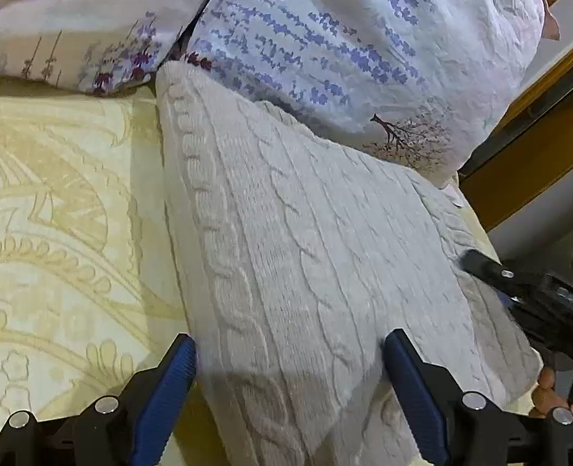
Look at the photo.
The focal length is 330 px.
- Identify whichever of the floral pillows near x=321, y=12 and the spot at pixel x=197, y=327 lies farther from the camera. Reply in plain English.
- The floral pillows near x=321, y=12, I'd say.
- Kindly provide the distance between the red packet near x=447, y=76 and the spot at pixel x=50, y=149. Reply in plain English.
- I don't see the red packet anywhere in the frame.
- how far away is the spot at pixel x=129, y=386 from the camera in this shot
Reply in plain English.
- Its depth is about 8.0 centimeters.
